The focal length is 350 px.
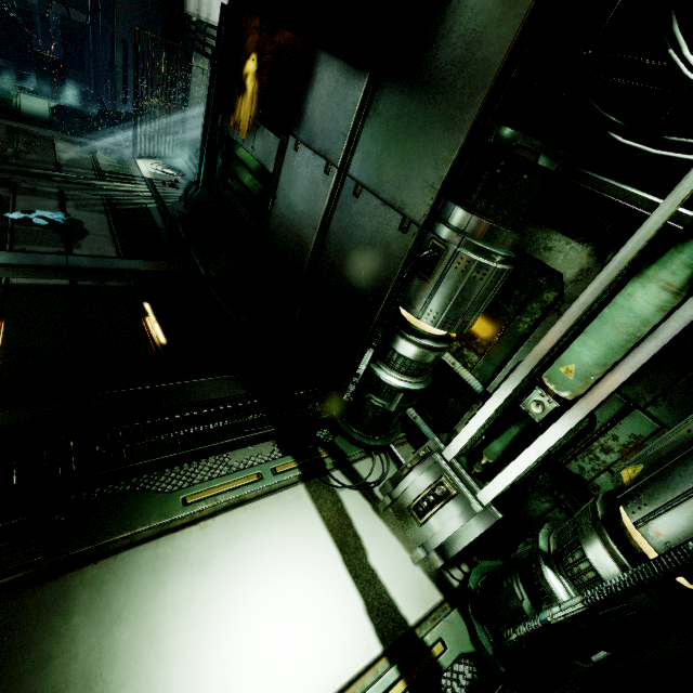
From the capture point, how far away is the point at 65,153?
27.8 ft

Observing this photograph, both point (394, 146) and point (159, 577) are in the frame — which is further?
point (394, 146)

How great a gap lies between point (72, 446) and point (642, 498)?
3.80m

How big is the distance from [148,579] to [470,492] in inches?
95.9

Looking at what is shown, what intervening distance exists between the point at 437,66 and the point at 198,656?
16.9ft

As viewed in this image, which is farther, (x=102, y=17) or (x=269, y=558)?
(x=102, y=17)

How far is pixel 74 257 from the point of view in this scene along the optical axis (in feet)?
18.2

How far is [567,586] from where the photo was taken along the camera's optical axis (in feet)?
7.07

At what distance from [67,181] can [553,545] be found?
10194 millimetres

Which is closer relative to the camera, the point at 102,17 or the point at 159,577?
the point at 159,577

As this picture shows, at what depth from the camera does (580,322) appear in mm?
2355

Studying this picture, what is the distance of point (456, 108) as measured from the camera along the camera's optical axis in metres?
3.32

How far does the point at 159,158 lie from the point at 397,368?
11.3m

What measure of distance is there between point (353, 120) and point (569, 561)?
5.00 m

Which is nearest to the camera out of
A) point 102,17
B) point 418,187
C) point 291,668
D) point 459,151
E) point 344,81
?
point 291,668

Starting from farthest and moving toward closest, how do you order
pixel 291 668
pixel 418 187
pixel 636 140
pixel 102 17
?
pixel 102 17, pixel 418 187, pixel 636 140, pixel 291 668

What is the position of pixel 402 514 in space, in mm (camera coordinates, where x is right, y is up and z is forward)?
(516, -1557, 3203)

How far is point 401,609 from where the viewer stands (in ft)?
8.75

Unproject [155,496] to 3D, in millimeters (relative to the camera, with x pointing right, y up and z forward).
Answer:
(-1442, -1132, 2615)

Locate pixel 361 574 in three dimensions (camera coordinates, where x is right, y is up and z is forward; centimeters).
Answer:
(12, -181, 276)

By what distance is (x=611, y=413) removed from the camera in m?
2.58

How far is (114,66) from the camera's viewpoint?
1162 cm

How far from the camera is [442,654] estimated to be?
8.17 ft
